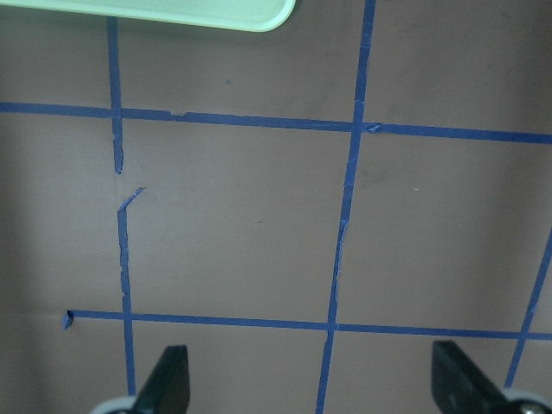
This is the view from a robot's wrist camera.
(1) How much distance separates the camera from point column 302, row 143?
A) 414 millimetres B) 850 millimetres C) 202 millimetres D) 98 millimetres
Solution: A) 414 millimetres
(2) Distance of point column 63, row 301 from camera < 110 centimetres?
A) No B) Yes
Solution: B) Yes
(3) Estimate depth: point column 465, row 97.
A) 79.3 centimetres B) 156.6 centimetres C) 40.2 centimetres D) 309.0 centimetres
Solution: C) 40.2 centimetres
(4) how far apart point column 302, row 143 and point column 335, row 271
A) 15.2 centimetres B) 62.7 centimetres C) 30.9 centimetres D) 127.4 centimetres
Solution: A) 15.2 centimetres
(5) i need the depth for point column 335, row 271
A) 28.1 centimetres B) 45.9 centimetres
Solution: B) 45.9 centimetres
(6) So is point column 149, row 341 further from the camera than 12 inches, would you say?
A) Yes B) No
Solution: A) Yes
